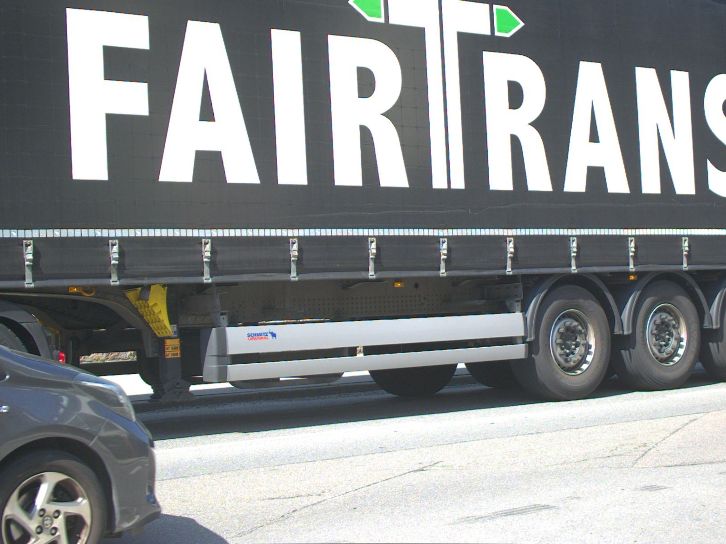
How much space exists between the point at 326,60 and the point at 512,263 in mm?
2486

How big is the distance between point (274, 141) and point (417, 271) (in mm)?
1773

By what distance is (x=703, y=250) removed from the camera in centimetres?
1493

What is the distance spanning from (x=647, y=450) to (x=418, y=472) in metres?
1.86

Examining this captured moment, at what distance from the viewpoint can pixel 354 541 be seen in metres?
7.64

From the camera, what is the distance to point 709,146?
15.1 m

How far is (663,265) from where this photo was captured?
14631 mm

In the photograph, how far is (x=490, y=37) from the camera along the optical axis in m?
13.3

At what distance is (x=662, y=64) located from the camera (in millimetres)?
14714

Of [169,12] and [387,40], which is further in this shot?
[387,40]

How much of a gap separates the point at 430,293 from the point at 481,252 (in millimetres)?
717

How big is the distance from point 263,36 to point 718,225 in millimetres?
5316

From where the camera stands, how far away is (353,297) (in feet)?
42.1

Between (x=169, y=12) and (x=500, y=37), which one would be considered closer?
(x=169, y=12)

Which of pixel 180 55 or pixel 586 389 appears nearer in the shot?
pixel 180 55

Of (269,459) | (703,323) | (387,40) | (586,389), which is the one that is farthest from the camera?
(703,323)

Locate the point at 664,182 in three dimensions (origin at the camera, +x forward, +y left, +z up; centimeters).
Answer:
(1468, -285, 84)

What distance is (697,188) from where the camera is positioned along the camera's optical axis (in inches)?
589

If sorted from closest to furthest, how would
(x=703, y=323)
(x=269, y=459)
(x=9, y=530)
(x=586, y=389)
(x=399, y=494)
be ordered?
(x=9, y=530)
(x=399, y=494)
(x=269, y=459)
(x=586, y=389)
(x=703, y=323)

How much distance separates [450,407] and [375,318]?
53.7 inches

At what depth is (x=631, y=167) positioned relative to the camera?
566 inches

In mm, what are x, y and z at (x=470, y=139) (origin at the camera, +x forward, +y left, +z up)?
(13117, -908, 1108)

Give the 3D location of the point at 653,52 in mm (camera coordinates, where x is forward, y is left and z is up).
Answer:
(14496, -2711, 2038)
